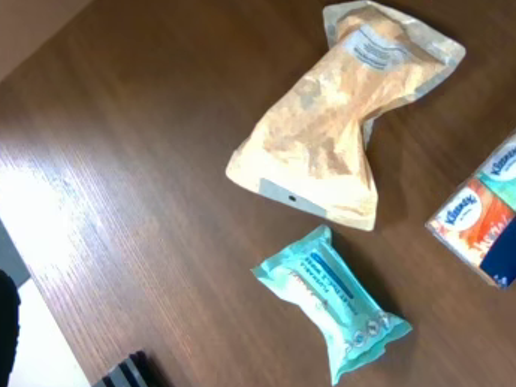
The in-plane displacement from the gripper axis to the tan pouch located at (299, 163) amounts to 1cm to the right and 15cm down.
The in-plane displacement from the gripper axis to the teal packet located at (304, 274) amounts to 1cm to the right and 22cm down.
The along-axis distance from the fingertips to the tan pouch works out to 32cm.
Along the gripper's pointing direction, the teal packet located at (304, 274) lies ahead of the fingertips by 24cm.
